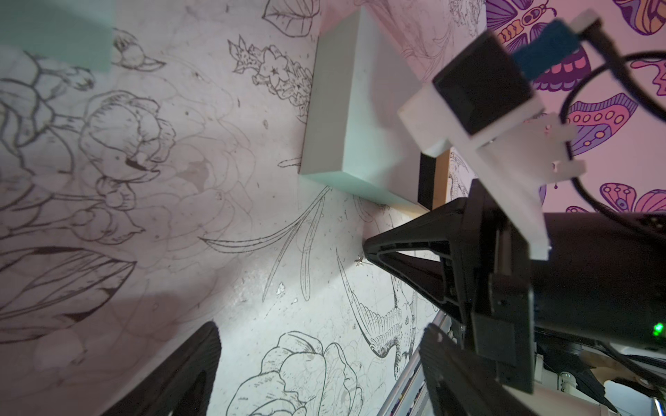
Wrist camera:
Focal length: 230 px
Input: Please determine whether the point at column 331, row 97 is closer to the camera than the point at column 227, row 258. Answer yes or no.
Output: No
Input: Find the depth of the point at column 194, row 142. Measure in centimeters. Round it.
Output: ~11cm
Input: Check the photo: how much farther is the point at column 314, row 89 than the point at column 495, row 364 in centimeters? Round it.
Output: ~4cm
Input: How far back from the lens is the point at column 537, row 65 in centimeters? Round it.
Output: ~9cm
